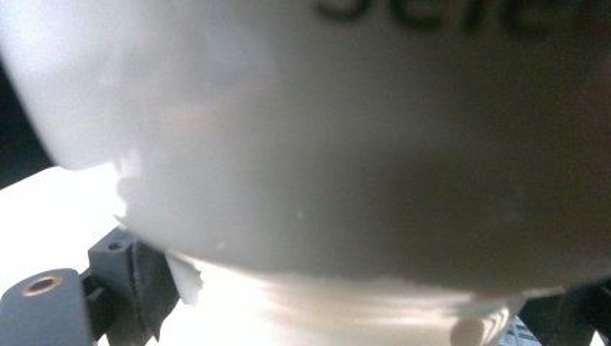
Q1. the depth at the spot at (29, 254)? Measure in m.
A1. 0.348 m

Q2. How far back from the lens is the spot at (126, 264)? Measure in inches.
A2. 2.7 in

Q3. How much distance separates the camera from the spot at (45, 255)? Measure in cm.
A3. 34.7 cm

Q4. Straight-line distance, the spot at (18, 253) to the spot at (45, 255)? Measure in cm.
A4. 3.4 cm

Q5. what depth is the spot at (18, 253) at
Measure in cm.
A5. 35.1 cm

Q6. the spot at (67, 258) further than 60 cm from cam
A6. no

